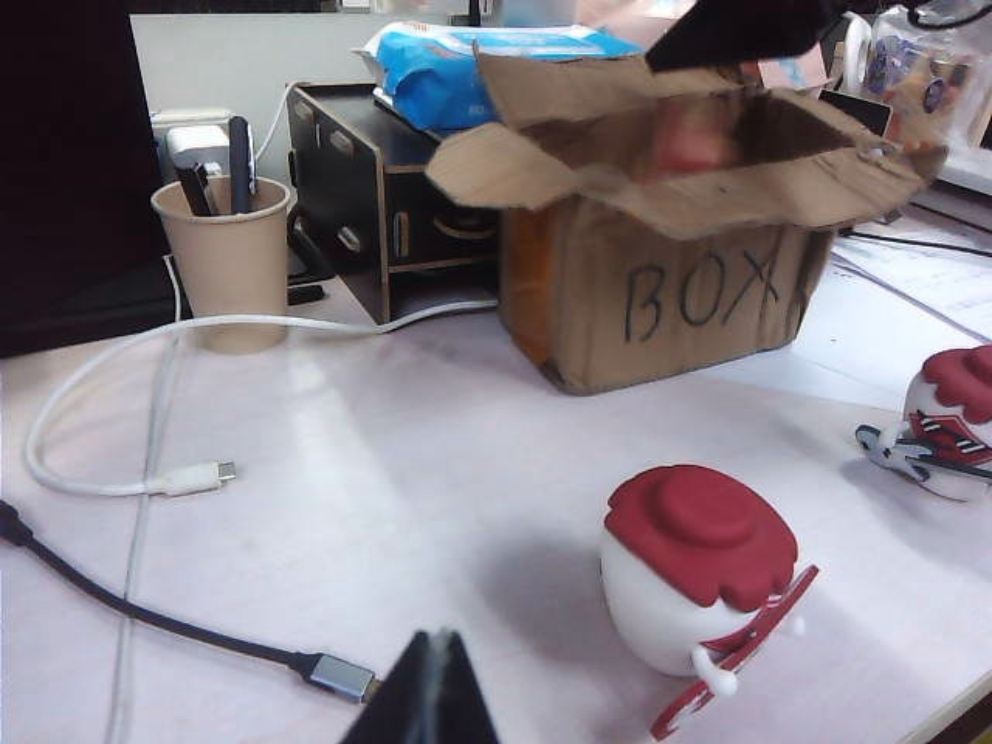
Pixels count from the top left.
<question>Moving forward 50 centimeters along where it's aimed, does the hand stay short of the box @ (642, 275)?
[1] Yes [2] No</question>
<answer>2</answer>
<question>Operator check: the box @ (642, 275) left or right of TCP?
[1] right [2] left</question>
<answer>1</answer>
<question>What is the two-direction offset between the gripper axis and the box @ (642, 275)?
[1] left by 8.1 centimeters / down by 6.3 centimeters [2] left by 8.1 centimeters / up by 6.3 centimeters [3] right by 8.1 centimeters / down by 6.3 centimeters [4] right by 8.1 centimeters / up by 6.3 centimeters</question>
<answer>3</answer>
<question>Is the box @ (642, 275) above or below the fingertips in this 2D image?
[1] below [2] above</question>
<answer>2</answer>
